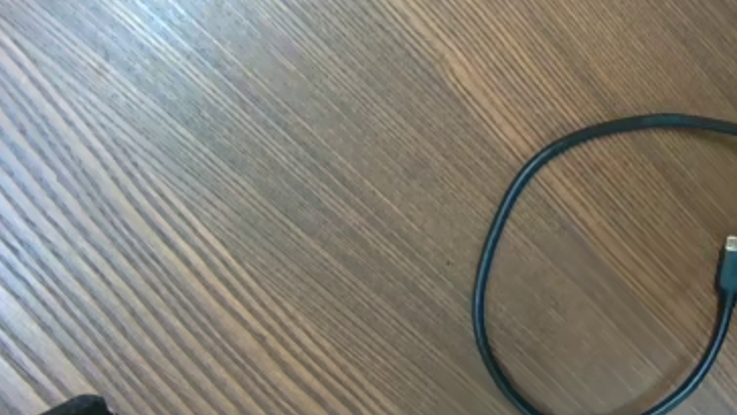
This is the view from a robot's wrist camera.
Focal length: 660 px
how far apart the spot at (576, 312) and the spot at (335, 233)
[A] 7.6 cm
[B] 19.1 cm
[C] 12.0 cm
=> C
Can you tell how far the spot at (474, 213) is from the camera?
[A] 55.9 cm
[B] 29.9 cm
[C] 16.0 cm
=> B
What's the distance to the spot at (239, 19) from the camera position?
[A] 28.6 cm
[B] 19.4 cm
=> A
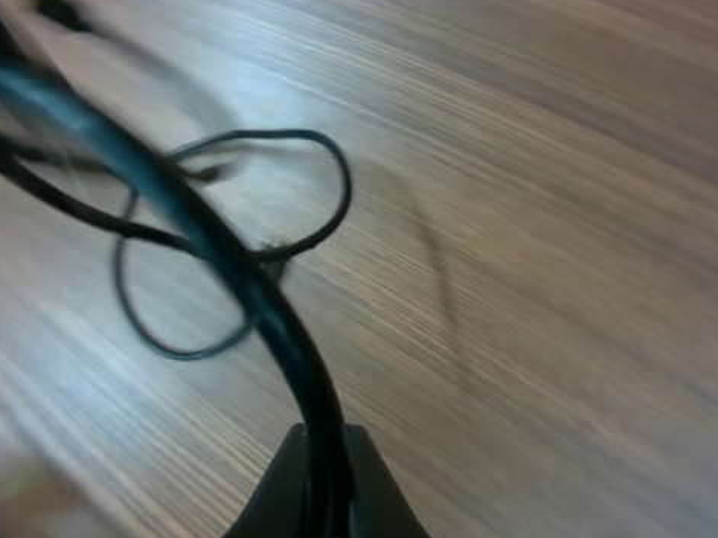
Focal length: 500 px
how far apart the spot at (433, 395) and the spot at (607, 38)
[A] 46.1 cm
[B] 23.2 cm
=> B
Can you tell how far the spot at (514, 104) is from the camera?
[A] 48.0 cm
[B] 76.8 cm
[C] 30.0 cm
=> C
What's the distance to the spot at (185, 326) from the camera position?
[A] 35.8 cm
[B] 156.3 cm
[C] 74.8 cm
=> A
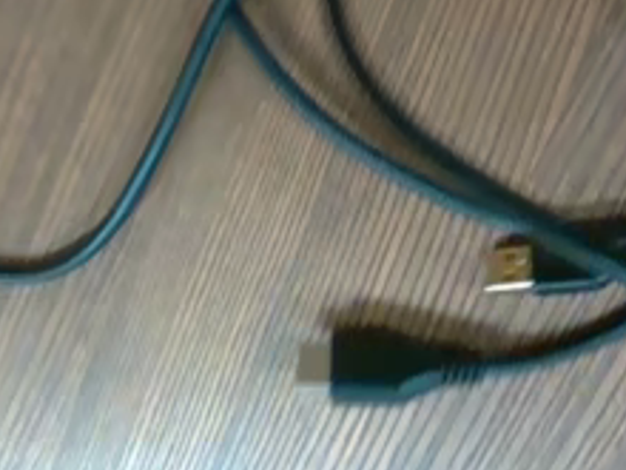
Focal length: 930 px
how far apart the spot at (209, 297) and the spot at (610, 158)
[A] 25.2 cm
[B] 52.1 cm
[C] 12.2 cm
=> C
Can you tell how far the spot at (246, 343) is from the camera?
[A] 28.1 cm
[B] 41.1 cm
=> A
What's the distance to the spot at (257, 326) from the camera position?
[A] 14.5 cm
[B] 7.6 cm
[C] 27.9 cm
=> C
